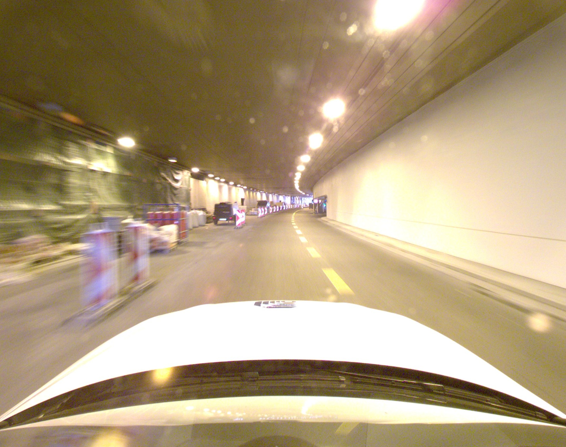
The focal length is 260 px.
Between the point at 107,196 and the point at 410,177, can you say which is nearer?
the point at 410,177

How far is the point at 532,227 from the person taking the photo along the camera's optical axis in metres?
4.88

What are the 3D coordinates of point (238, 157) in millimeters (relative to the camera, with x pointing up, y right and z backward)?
(4053, -2775, -15485)

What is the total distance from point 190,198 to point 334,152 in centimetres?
1193

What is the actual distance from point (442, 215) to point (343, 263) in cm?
318

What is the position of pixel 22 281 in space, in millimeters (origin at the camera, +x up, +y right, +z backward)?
(-1183, -5402, -5198)

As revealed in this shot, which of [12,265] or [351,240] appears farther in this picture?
[351,240]

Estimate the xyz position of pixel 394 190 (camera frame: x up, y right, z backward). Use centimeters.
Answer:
(127, 429, -1007)

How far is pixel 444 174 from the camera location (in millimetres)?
7094

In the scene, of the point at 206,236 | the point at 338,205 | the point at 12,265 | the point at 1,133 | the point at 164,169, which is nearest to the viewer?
the point at 12,265

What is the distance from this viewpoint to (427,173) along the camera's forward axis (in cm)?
784

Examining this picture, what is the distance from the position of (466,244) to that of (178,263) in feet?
23.6

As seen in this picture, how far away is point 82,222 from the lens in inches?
356

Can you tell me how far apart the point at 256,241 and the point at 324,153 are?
7302 millimetres

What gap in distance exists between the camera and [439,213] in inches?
294

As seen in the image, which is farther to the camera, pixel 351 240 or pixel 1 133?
pixel 351 240

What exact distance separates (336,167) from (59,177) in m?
17.0

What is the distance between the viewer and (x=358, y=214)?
1471 cm

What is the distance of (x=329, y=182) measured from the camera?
2361 cm

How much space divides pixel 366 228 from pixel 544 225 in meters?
8.80

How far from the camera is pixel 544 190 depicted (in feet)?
15.1

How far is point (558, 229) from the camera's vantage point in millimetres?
4449

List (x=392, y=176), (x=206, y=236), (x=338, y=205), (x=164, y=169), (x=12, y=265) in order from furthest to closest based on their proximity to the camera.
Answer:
(x=338, y=205)
(x=164, y=169)
(x=206, y=236)
(x=392, y=176)
(x=12, y=265)
